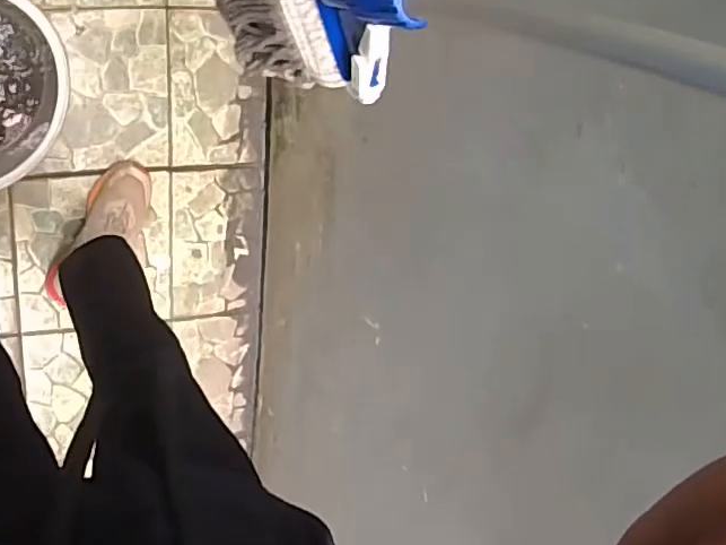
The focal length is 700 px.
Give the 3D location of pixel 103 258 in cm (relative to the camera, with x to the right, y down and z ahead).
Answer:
(-41.1, -2.2, 105.7)

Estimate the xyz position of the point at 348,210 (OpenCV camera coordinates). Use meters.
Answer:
(-0.021, -0.095, 1.082)

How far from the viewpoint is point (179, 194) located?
1293 millimetres

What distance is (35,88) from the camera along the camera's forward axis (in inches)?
31.21

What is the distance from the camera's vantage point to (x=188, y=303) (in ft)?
4.521

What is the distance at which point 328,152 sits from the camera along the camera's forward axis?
3.659 ft

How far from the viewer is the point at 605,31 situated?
1.931 ft

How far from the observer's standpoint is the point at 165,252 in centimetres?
131.0

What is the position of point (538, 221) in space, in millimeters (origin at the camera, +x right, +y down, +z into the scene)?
(184, -50, 706)

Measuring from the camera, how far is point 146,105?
1.218 meters

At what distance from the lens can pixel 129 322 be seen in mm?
955

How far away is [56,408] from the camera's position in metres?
1.273

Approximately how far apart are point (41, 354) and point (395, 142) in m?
0.801

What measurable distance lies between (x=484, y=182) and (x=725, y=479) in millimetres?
529
